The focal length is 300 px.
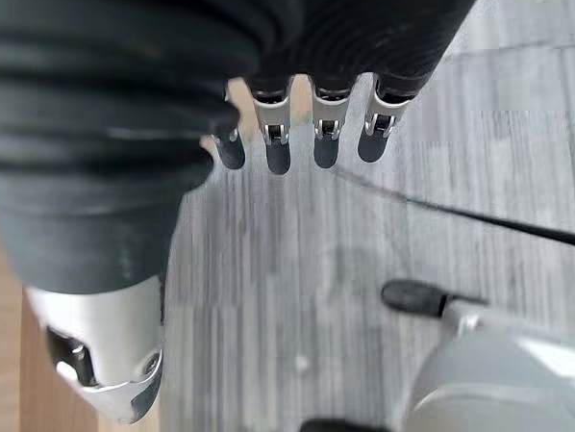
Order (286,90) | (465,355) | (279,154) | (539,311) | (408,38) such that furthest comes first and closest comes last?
(539,311) > (465,355) > (279,154) > (286,90) > (408,38)

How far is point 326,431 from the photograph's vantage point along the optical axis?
1.829ft

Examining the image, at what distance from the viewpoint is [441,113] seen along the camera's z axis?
60.7 centimetres

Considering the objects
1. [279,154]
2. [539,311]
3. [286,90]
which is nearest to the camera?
[286,90]

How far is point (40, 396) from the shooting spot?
646 mm

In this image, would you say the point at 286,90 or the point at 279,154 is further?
the point at 279,154

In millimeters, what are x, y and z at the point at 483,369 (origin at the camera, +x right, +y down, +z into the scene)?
(143, 113, 224)

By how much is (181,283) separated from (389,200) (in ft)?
1.633

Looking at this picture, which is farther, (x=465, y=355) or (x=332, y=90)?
(x=465, y=355)

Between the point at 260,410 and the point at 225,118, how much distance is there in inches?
27.00

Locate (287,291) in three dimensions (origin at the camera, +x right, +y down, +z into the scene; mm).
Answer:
(-1, 159, 628)

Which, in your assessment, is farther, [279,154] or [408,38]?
[279,154]

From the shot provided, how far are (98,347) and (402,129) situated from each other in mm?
651

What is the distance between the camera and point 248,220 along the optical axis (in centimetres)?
67.5

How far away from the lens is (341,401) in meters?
0.569

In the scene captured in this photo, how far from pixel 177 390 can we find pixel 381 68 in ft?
2.525

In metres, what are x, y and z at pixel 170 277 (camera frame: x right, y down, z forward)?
(-0.283, 0.149, 0.708)

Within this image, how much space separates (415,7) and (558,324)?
0.636 meters

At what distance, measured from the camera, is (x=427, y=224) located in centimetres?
57.8

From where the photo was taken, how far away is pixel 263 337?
62.6cm

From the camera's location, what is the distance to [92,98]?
38 millimetres

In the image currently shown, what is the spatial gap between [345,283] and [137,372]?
56.1 centimetres

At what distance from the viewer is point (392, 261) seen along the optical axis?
1.908ft
